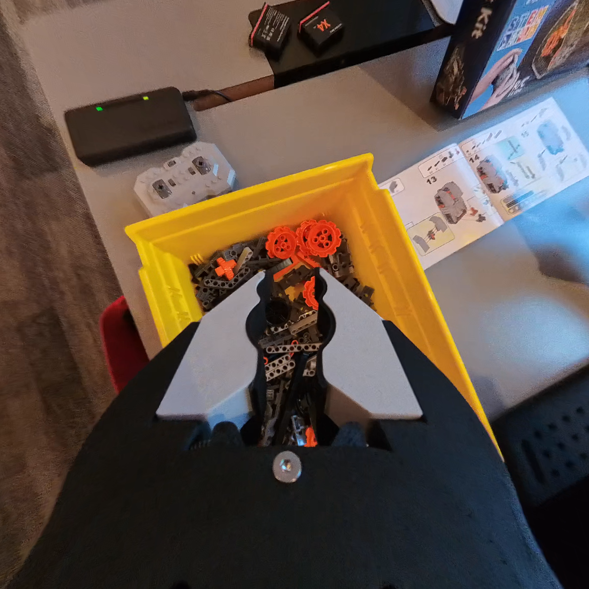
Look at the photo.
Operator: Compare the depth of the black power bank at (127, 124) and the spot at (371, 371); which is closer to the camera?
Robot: the spot at (371, 371)
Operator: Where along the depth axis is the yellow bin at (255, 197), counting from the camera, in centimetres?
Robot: about 20.8 centimetres
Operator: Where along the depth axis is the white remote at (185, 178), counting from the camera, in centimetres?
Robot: about 26.0 centimetres
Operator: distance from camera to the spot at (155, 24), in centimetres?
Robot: about 31.7 centimetres
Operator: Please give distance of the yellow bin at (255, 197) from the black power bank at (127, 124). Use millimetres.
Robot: about 201 millimetres
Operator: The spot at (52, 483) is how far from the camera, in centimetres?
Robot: about 84.8 centimetres
